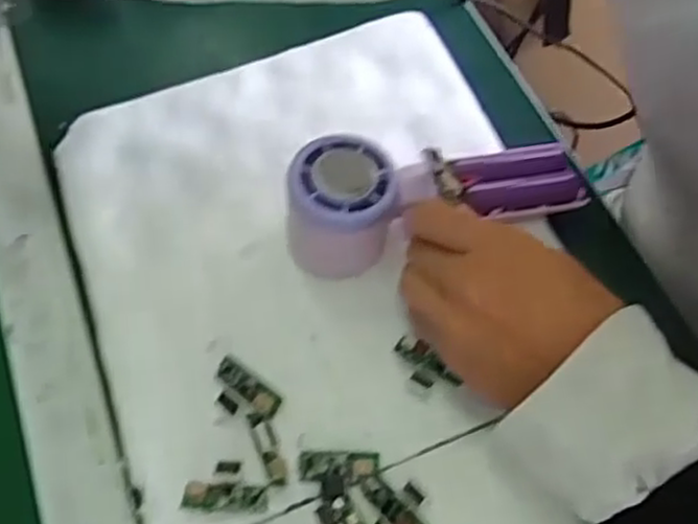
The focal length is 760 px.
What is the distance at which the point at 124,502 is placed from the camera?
0.382 meters

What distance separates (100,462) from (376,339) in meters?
0.150

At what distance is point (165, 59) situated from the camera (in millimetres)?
581

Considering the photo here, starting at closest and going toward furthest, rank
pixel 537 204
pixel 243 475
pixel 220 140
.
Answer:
pixel 243 475 → pixel 537 204 → pixel 220 140

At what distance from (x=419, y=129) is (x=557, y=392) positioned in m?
0.209

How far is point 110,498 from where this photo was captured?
0.383 meters

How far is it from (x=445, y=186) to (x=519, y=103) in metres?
0.137

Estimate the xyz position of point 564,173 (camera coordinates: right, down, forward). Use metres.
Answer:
(0.121, -0.050, 0.420)

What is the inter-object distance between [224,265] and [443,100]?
0.556ft

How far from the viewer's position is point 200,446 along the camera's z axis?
381 mm

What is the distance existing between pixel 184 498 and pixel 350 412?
0.086 meters

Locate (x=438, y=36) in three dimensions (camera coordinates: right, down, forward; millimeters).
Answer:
(57, -145, 481)

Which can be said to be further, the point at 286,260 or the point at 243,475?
the point at 286,260

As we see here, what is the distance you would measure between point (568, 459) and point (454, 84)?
0.253 m

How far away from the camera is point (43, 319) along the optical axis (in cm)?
43.1

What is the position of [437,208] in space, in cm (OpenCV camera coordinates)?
(4.3, -2.6, 36.5)

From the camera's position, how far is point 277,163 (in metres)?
0.455

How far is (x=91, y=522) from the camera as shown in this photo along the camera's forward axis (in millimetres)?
376

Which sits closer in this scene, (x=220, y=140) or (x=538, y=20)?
(x=220, y=140)

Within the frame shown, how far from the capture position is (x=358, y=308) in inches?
15.84

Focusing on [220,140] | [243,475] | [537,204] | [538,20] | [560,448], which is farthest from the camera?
[538,20]

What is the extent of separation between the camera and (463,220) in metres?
0.351

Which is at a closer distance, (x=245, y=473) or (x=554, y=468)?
(x=554, y=468)
